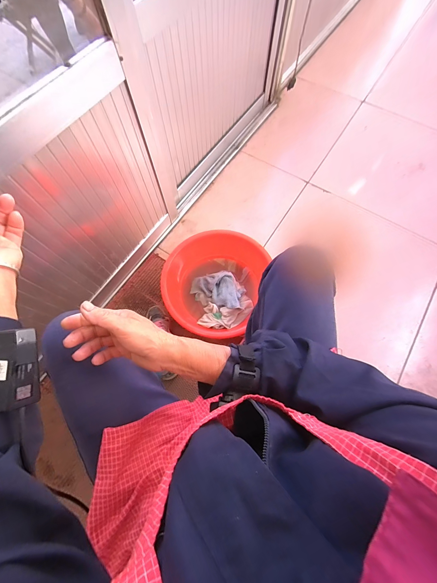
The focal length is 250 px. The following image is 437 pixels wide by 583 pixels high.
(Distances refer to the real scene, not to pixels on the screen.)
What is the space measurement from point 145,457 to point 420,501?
0.334m

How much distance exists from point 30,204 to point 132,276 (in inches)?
17.40

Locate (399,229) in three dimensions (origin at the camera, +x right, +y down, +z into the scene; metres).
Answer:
(0.668, -0.229, 0.905)

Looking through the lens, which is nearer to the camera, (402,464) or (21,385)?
(402,464)

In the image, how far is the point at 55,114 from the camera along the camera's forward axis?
0.434 meters

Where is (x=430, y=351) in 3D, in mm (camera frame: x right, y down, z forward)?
(686, 194, 796)

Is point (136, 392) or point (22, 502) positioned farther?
point (136, 392)

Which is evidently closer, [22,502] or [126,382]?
[22,502]

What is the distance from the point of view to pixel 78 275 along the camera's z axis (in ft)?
2.307

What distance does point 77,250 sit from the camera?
2.136 feet

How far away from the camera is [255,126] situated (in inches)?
44.67

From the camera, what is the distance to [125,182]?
26.29 inches

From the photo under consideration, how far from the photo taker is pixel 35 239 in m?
0.536

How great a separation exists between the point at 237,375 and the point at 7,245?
328 mm

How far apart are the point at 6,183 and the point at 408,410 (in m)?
0.653

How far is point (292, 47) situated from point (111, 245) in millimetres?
1121

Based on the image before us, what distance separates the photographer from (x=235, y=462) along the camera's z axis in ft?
0.612

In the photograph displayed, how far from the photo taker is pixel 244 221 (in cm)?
101.1

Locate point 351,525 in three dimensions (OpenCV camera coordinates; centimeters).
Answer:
(8.3, 14.6, 15.5)

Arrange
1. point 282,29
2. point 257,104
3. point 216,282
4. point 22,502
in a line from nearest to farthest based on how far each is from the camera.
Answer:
point 22,502 → point 216,282 → point 282,29 → point 257,104

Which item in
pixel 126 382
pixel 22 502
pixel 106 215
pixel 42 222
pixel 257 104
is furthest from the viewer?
pixel 257 104

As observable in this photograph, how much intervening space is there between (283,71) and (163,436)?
1462 millimetres

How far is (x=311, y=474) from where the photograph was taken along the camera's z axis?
0.194 m
